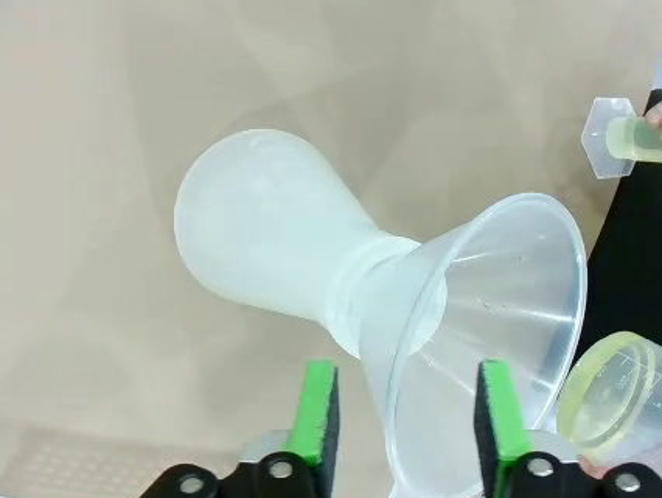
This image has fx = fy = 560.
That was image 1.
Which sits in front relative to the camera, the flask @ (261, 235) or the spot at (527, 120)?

The flask @ (261, 235)

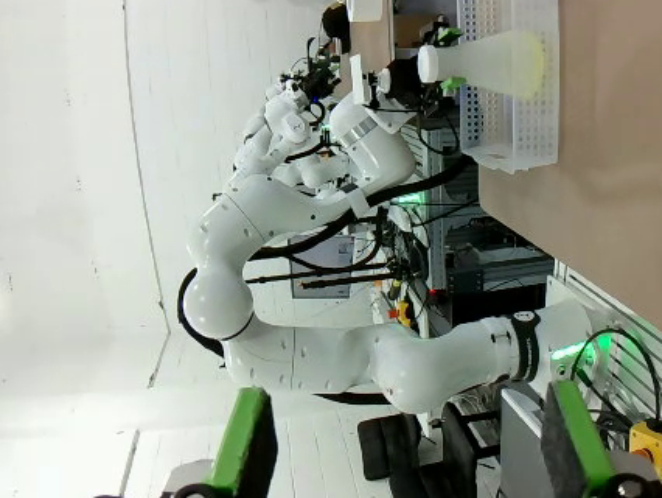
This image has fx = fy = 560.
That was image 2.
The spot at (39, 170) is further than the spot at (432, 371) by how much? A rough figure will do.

390 cm

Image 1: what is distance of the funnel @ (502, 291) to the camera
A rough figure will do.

19 cm

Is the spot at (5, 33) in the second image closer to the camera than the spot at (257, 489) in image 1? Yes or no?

No

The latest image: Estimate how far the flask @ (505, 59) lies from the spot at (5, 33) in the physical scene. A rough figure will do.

500 cm

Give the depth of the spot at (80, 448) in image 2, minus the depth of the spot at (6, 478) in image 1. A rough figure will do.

383 cm

